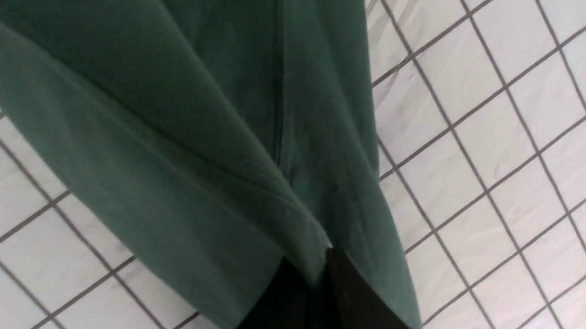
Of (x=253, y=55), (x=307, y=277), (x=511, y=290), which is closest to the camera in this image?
(x=307, y=277)

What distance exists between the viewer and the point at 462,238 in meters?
0.259

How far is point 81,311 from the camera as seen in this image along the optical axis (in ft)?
0.729

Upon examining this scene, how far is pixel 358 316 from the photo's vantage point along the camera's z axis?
0.080 metres

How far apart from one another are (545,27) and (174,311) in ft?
0.881

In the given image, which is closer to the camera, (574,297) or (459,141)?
(459,141)

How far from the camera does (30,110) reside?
0.193m

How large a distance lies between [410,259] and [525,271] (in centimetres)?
8.4

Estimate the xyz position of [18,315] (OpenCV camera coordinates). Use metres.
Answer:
(-0.146, 0.074, 0.214)

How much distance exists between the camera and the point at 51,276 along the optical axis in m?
0.214

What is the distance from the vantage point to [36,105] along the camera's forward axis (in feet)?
0.626

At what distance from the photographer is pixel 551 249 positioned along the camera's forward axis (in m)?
0.275

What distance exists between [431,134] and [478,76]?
43mm

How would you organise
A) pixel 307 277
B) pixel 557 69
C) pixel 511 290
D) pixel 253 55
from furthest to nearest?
pixel 511 290
pixel 557 69
pixel 253 55
pixel 307 277

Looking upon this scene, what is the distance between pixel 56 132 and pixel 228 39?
0.301 feet

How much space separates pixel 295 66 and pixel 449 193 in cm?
12.1

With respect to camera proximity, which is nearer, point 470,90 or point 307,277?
point 307,277

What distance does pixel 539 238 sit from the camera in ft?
0.890

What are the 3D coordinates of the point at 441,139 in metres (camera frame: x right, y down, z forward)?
(0.082, -0.019, 0.243)

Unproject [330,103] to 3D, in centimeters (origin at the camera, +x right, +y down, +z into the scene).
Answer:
(1.5, -3.7, 22.1)

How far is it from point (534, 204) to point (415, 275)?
8.9cm

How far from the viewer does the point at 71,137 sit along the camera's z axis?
0.636 ft
